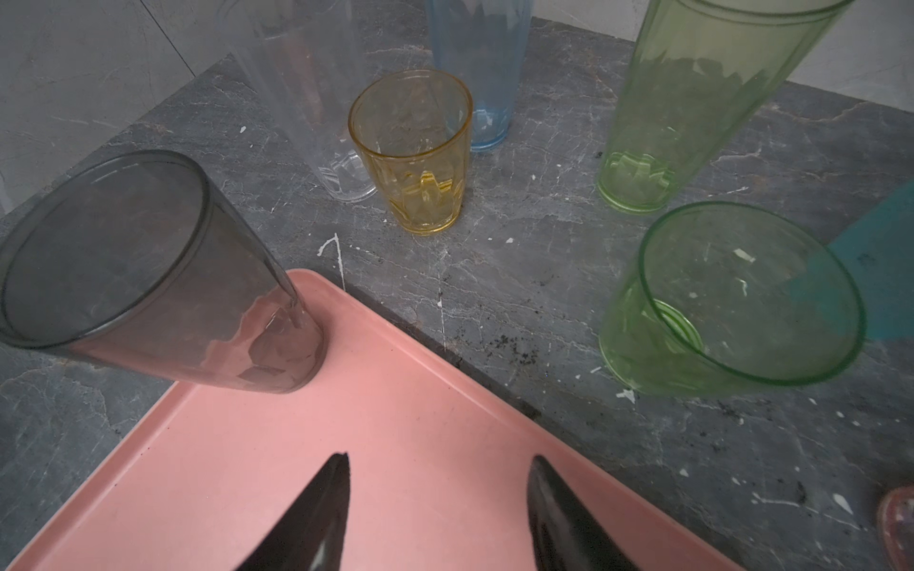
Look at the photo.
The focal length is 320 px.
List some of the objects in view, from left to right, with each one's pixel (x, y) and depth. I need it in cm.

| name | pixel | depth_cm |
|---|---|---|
| yellow transparent cup | [397, 84] | 22.6 |
| pink tray | [440, 463] | 19.9 |
| blue transparent cup | [481, 43] | 22.7 |
| green transparent cup | [698, 70] | 16.4 |

